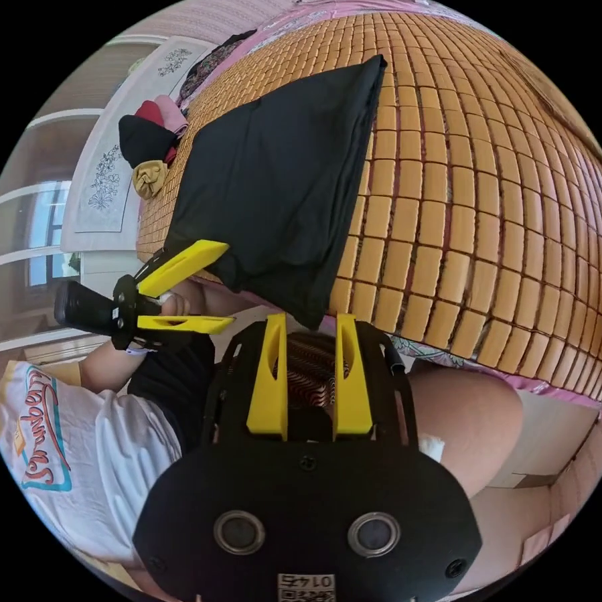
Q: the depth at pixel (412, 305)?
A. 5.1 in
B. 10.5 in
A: A. 5.1 in
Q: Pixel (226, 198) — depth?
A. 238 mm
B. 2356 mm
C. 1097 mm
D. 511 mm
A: A. 238 mm
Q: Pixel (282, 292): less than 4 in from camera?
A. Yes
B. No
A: B. No
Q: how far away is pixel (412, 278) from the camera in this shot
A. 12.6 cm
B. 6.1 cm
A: A. 12.6 cm
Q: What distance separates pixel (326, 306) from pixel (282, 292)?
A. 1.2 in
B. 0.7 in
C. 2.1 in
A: C. 2.1 in
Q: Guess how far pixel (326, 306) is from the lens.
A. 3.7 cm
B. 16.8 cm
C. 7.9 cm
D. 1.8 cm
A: B. 16.8 cm
